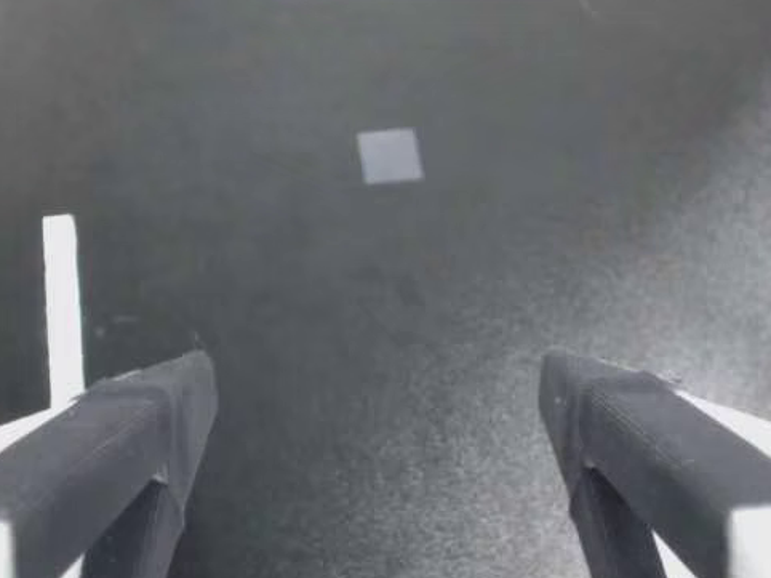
Hey, how wide's the small grey square at pixel (387, 157) in millimetres?
20 millimeters
how far apart the white strip at pixel (59, 306) and the small grey square at pixel (387, 157)
[A] 53 millimeters
[B] 161 millimeters
[C] 111 millimeters
[D] 77 millimeters
C
